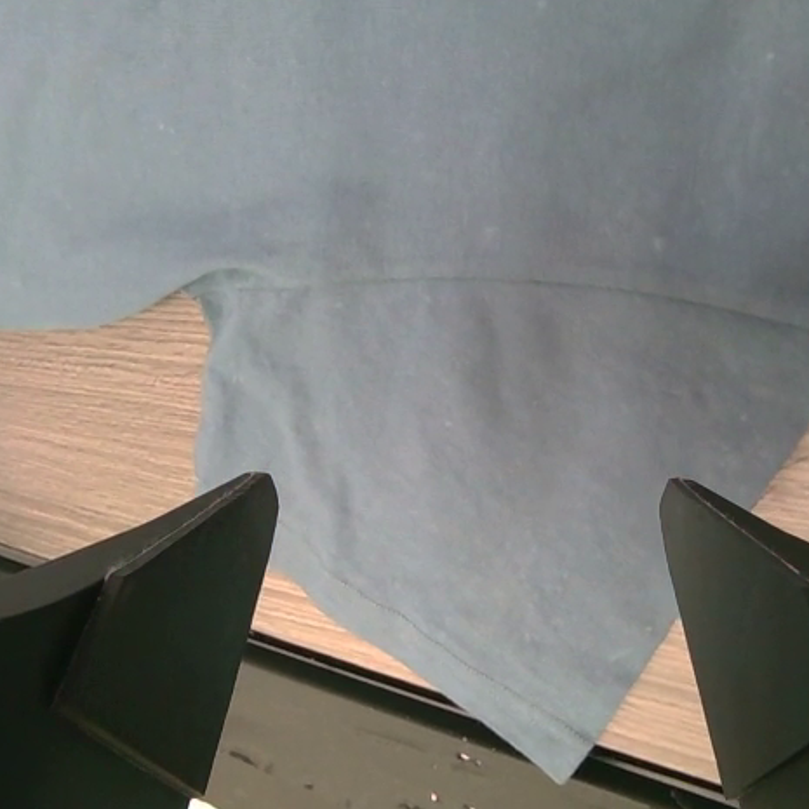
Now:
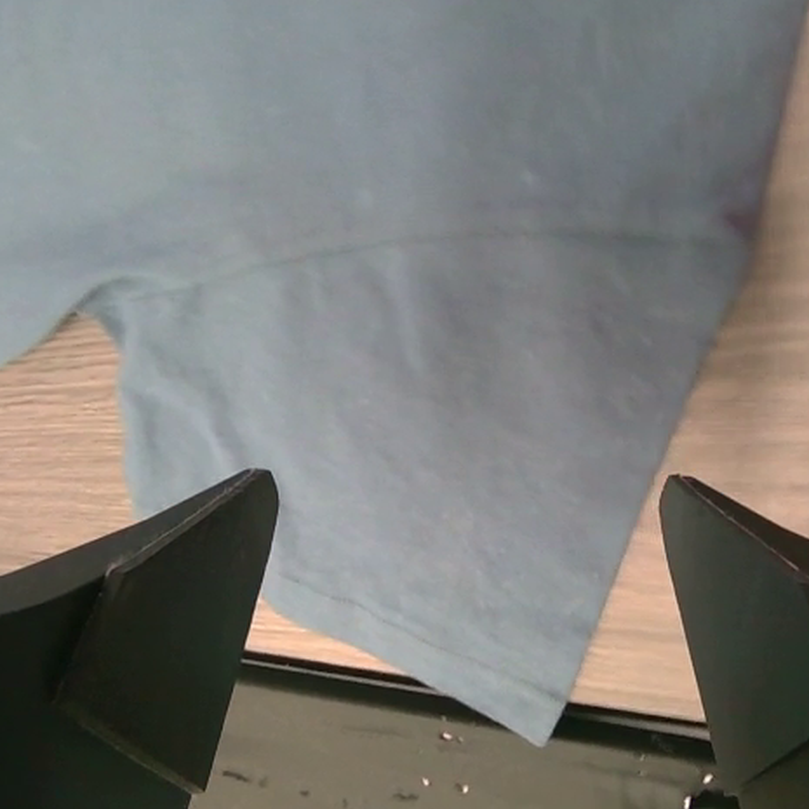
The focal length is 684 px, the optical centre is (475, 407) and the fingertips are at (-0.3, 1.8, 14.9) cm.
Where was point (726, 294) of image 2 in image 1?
out of view
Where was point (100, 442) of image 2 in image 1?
[172, 416]
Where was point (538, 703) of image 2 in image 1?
[566, 741]
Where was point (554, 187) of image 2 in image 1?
[682, 256]
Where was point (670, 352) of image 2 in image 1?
[765, 430]
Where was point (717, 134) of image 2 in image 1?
out of view
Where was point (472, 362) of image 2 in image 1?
[565, 406]
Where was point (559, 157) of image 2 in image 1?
[692, 229]
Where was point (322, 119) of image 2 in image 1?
[462, 153]
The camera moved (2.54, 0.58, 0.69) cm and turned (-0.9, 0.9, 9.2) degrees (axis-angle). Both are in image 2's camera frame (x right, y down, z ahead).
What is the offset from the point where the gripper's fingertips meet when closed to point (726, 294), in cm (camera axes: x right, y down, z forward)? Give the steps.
In image 1: out of view, so can't triangulate
Depth ~ 17.5 cm
Right of the camera = (x - centre x) * depth / focal length = (726 - 475) * 17.5 / 684 = 6.4 cm
Down from the camera = (y - centre y) * depth / focal length = (294 - 407) * 17.5 / 684 = -2.9 cm
From the fingertips = (right, down, depth) - fingertips = (6.4, -2.9, 17.5) - (-0.3, 1.8, 14.9) = (6.7, -4.7, 2.6) cm
Between the fingers? no
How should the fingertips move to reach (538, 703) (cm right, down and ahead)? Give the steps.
In image 1: (566, 741)
Lens distortion: small
Corrected for the turn = (566, 741) rotated by (0.9, -0.9, -9.2) degrees = (605, 709)
Parallax in x = 605 - 538 = 67 px
Pixels from centre = 605 - 475 = 130 px
Depth = (focal length * move right - pixels from centre * move ahead) / parallax = (684 * 2.54 - 130 * 0.69) / 67 = (1737.36 - 89.7) / 67 = 1647.66 / 67 = 24.6 cm
Right of the camera = (x - centre x) * depth / focal length = (538 - 475) * 24.6 / 684 = 2.3 cm
Down from the camera = (y - centre y) * depth / focal length = (703 - 407) * 24.6 / 684 = 10.6 cm
From the fingertips = (right, down, depth) - fingertips = (2.3, 10.6, 24.6) - (-0.3, 1.8, 14.9) = (2.6, 8.8, 9.7) cm
Between the fingers? no
